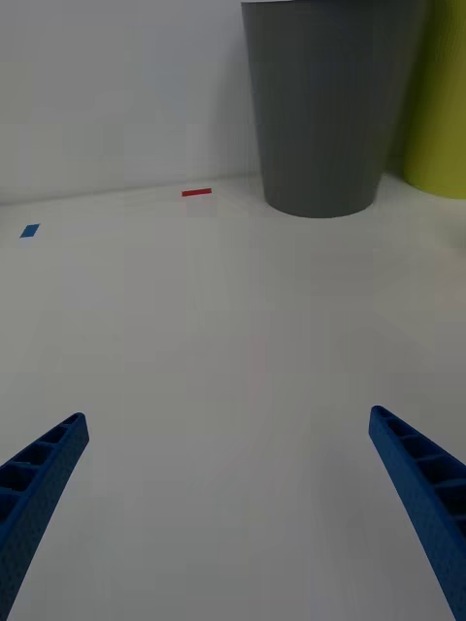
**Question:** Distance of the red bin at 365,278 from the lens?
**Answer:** I'd need a view that shows the red bin, and this one doesn't.

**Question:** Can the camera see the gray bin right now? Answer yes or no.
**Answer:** yes

